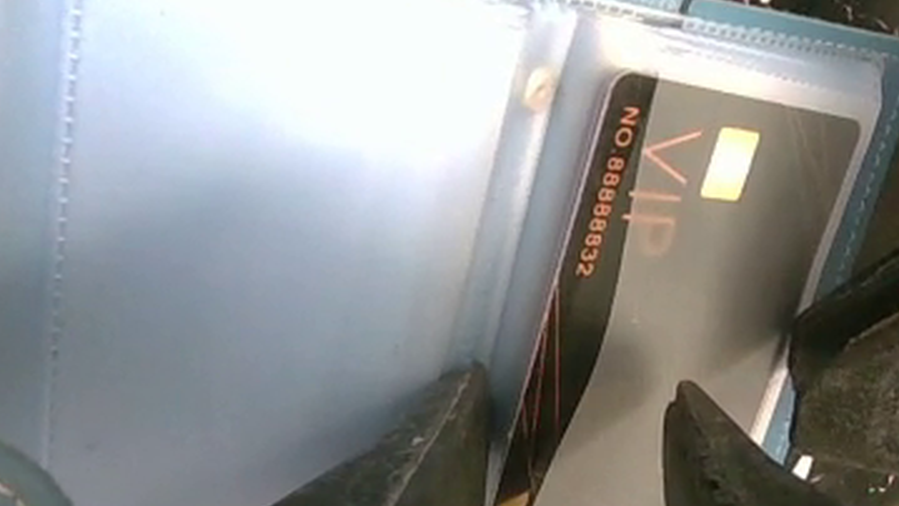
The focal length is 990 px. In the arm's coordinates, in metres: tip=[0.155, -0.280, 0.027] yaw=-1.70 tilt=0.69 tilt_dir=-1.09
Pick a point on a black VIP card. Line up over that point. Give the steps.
Black VIP card: at (714, 186)
Spot straight below the gripper: (546, 377)
Offset right in the picture ≈ 0.032 m
Offset up in the picture ≈ 0.024 m
Picture right, in the arm's axes = (cos(yaw), sin(yaw)) = (cos(-1.70), sin(-1.70)) = (-0.129, -0.992)
Picture up, in the arm's axes = (-sin(yaw), cos(yaw)) = (0.992, -0.129)
Move = offset right · picture right + offset up · picture up = 0.032 · (-0.129, -0.992) + 0.024 · (0.992, -0.129) = (0.020, -0.035) m
Goal = tip + move = (0.155, -0.280) + (0.020, -0.035) = (0.175, -0.315) m
Length of the move = √(0.020² + (-0.035)²) = 0.040 m
Already lined up (within 0.02 m)? 0.040 ≥ 0.02, so no
